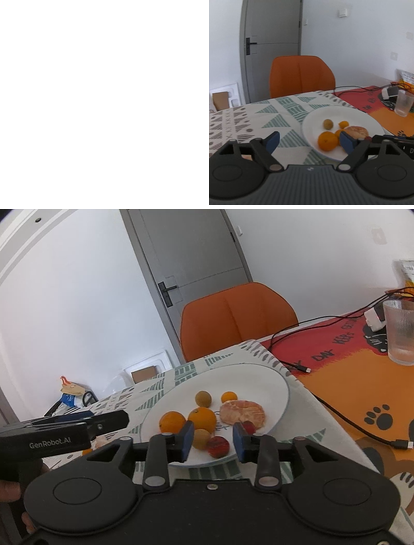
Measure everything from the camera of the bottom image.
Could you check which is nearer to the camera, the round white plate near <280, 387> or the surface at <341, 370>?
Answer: the round white plate near <280, 387>
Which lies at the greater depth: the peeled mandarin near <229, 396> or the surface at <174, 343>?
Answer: the surface at <174, 343>
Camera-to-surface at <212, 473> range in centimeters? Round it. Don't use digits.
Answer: twenty centimetres
